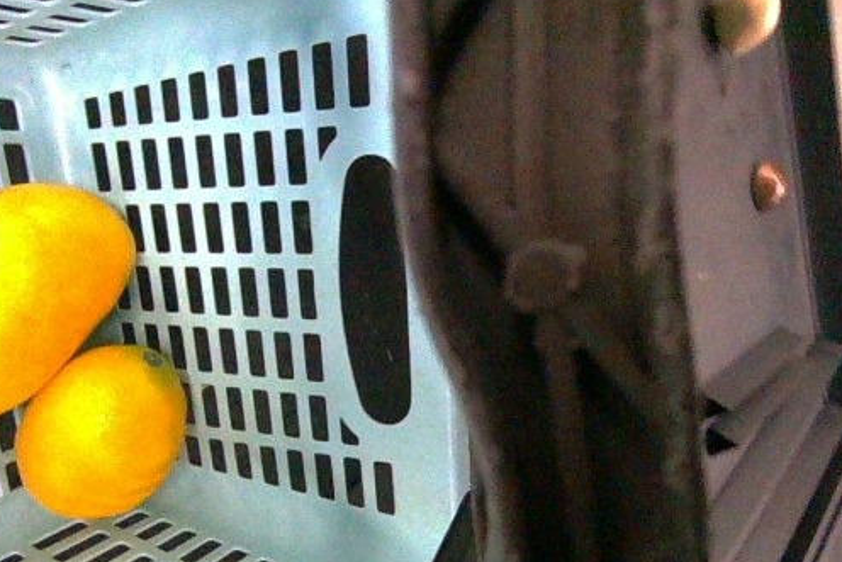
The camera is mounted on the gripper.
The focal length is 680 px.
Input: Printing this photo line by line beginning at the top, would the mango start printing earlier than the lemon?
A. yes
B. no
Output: A. yes
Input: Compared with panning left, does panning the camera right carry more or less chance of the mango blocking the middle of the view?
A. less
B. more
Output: A. less
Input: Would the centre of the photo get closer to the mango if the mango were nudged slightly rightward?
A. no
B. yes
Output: B. yes
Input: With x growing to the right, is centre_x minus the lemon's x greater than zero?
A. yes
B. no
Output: A. yes
